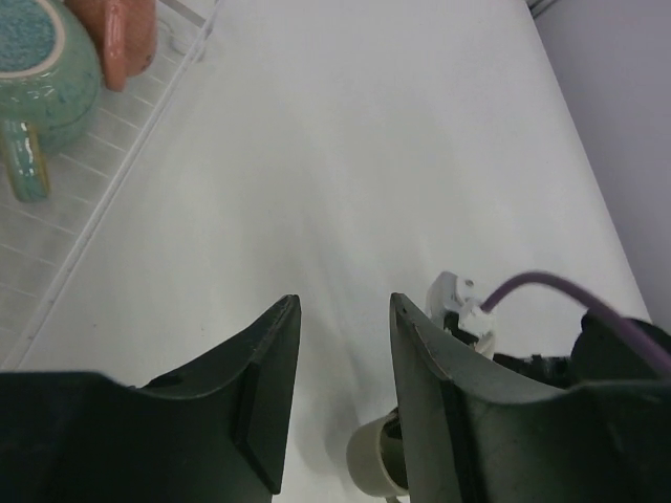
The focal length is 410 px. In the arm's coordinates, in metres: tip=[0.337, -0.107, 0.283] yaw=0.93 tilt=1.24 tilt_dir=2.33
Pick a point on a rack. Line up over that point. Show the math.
Rack: pixel (45, 236)
Going straight down, the gripper lands at: (215, 357)
Gap right in the picture ≈ -0.149 m
Gap up in the picture ≈ 0.090 m
Picture right, in the arm's axes = (cos(yaw), sin(yaw)) = (cos(0.93), sin(0.93)) = (0.598, 0.802)
Picture up, in the arm's axes = (-sin(yaw), cos(yaw)) = (-0.802, 0.598)
Move = gap right * picture right + gap up * picture up = -0.149 * (0.598, 0.802) + 0.090 * (-0.802, 0.598) = (-0.161, -0.066) m
Goal = tip + move = (0.337, -0.107) + (-0.161, -0.066) = (0.176, -0.173) m
Length of the move = sqrt((-0.161)^2 + (-0.066)^2) = 0.174 m
Lined up before moving (within 0.02 m)? 0.174 >= 0.02, so no
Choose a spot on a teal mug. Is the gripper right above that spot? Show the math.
Teal mug: pixel (49, 67)
Going straight down, the gripper lands at: (215, 357)
Gap right in the picture ≈ -0.140 m
Gap up in the picture ≈ 0.154 m
Picture right, in the arm's axes = (cos(yaw), sin(yaw)) = (cos(0.93), sin(0.93)) = (0.598, 0.802)
Picture up, in the arm's axes = (-sin(yaw), cos(yaw)) = (-0.802, 0.598)
Move = gap right * picture right + gap up * picture up = -0.140 * (0.598, 0.802) + 0.154 * (-0.802, 0.598) = (-0.207, -0.020) m
Goal = tip + move = (0.337, -0.107) + (-0.207, -0.020) = (0.130, -0.127) m
Length of the move = sqrt((-0.207)^2 + (-0.020)^2) = 0.208 m
Lined up (within 0.02 m)? 0.208 >= 0.02, so no
